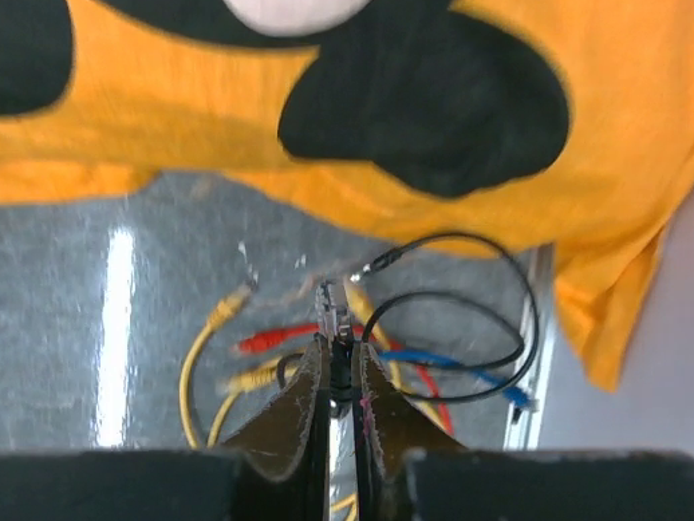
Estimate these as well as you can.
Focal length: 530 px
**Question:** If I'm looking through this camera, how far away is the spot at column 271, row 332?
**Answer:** Approximately 423 mm.

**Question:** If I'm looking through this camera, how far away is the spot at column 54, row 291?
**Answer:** Approximately 421 mm.

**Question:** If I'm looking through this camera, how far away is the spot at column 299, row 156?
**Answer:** Approximately 324 mm.

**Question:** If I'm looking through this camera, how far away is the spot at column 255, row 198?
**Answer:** Approximately 418 mm.

